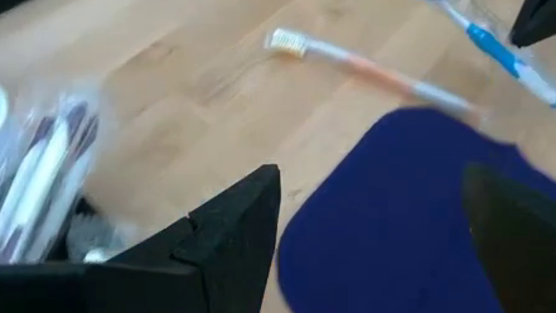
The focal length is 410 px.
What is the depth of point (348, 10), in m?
0.382
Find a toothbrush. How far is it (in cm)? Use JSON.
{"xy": [286, 41], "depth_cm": 35.0}
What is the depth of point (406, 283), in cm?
25.2
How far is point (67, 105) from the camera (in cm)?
20.1
